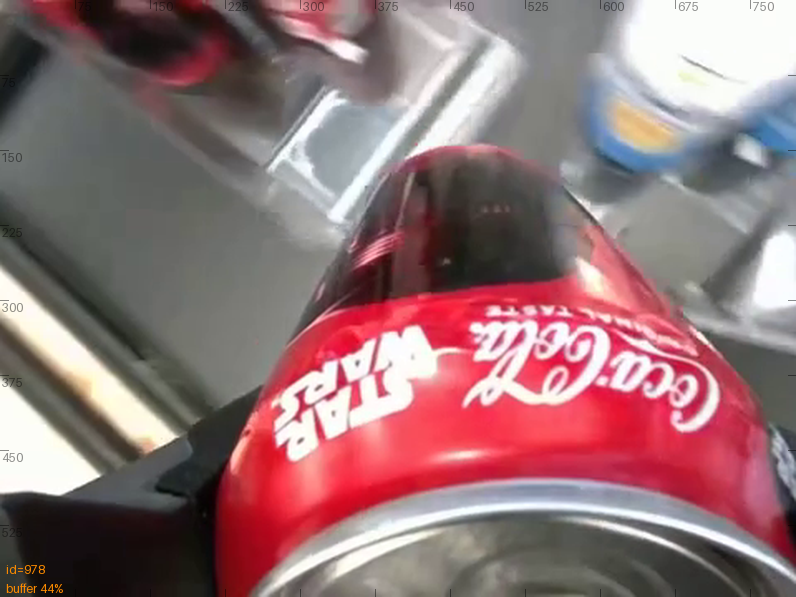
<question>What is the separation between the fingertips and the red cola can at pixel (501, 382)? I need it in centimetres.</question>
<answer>5</answer>
